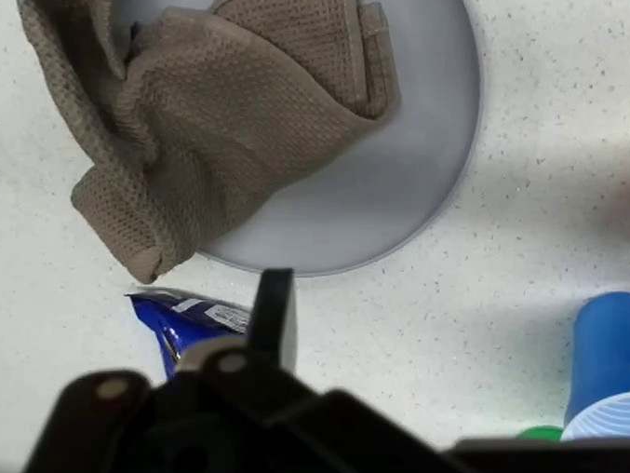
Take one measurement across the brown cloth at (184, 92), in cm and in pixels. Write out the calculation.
Real size ≈ 18.2 cm
Edges: (68, 125), (388, 35)
Size in the image = √((388 − 68)² + (125 − 35)²) = 332 px
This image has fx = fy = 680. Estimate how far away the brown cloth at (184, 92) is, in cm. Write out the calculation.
Distance = focal length × real size / size in the image = 680 × 18.2 / 332 = 37.3 cm
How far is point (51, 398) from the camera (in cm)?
60.3
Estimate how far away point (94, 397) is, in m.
0.105
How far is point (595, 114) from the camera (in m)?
0.386
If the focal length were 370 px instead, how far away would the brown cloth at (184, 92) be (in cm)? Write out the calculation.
Distance = focal length × real size / size in the image = 370 × 18.2 / 332 = 20.3 cm
